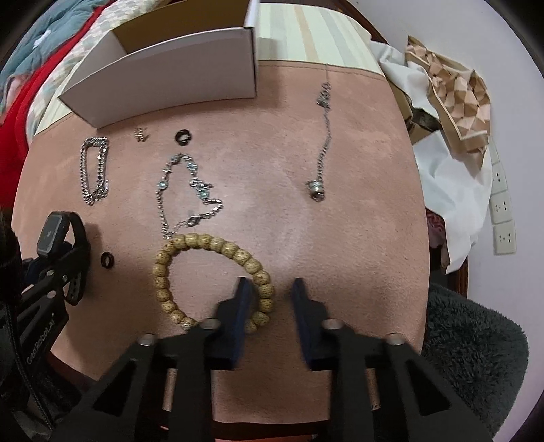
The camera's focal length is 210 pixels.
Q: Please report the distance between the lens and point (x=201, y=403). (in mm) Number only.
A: 41
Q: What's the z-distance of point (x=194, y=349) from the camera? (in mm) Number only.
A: 62
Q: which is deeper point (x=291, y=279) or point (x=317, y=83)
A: point (x=317, y=83)
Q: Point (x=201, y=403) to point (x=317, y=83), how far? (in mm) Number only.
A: 225
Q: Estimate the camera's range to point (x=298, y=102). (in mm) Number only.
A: 151
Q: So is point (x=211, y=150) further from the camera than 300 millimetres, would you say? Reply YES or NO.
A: NO
